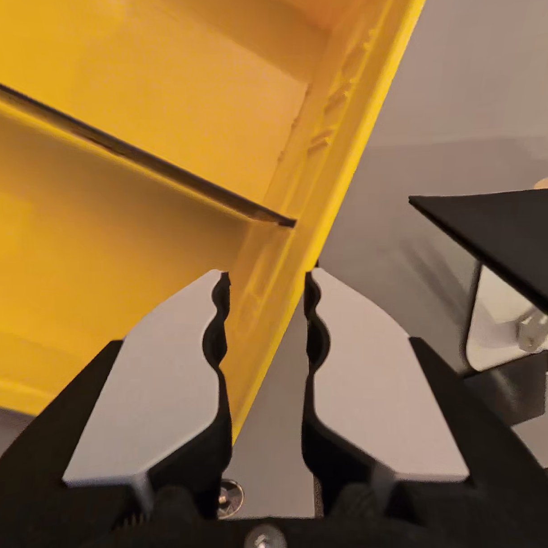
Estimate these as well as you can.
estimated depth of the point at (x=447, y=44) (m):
0.298
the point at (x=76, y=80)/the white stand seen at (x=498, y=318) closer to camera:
point at (x=76, y=80)
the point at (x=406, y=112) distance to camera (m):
0.298
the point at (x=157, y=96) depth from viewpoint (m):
0.230
